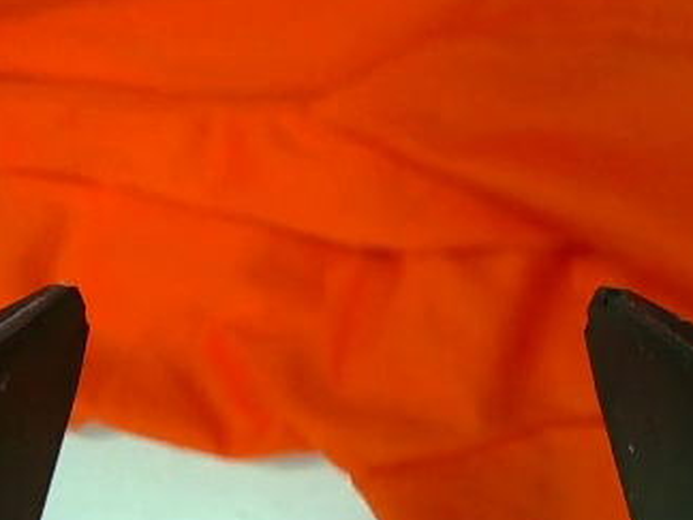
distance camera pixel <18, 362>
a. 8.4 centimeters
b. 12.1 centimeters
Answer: b.
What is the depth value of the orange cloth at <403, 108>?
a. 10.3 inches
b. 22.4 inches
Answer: a.
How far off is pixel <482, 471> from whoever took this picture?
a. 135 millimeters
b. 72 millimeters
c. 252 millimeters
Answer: c.
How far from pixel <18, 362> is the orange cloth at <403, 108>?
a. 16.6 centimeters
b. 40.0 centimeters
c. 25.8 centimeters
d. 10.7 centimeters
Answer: a.
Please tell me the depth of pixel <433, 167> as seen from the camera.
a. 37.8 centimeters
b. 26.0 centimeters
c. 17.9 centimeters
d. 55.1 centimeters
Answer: b.
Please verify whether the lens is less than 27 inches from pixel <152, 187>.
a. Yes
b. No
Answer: a.
